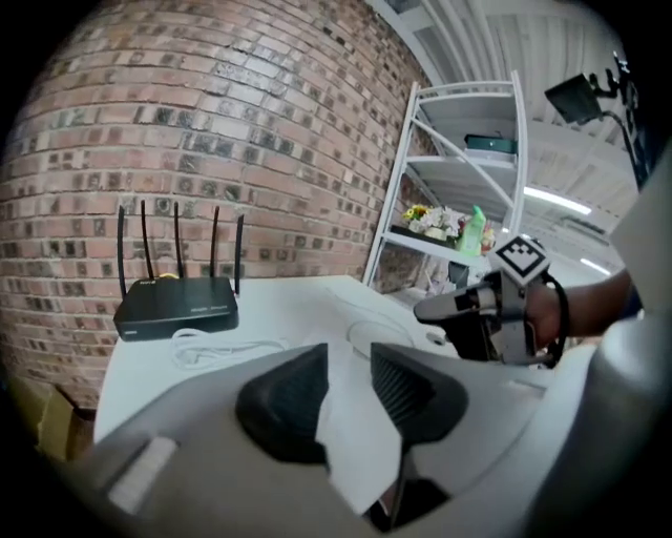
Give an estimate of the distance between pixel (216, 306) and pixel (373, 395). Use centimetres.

roughly 32.9 cm

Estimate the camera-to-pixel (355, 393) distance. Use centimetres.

I'd say 21.7 cm.

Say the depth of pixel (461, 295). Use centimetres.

Its depth is about 16.8 cm.

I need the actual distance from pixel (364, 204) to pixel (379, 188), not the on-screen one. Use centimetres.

Straight line: 13.3 cm.

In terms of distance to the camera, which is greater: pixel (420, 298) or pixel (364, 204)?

That's pixel (420, 298).

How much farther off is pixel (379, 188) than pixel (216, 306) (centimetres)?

by 49.1 cm

